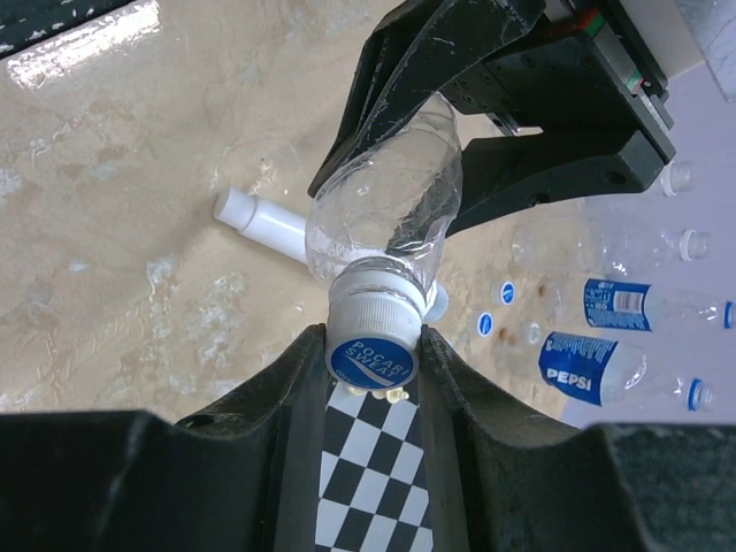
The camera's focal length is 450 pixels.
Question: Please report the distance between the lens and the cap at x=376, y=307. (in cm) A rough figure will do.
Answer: The camera is separated from the cap at x=376, y=307 by 13 cm.

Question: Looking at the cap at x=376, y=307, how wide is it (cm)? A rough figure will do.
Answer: The width across the cap at x=376, y=307 works out to 3 cm.

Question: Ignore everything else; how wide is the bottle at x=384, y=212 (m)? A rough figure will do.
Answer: The real-world width of the bottle at x=384, y=212 is close to 0.05 m.

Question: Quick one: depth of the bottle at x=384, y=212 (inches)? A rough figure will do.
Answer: The bottle at x=384, y=212 is at a depth of 6 in.

